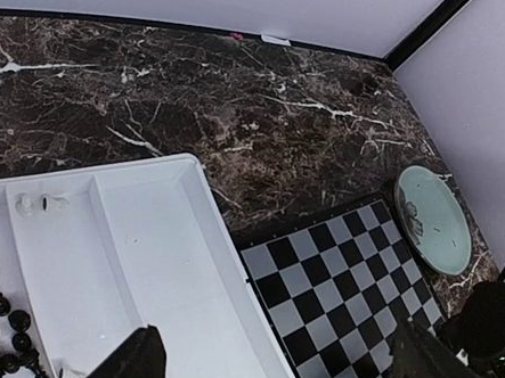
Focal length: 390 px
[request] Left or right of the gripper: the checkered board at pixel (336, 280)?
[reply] Right.
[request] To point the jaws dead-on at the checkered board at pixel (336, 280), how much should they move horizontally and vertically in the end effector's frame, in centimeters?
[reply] Right by 7.2 centimeters; down by 22.8 centimeters.
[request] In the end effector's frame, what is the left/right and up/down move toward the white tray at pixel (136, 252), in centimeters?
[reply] Left by 12.4 centimeters; down by 14.1 centimeters.
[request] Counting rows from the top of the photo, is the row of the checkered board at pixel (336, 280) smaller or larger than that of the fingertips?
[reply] Smaller.
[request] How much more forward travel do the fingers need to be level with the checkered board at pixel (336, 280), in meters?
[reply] 0.255 meters.
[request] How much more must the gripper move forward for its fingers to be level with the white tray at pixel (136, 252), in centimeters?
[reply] 19.8 centimeters.
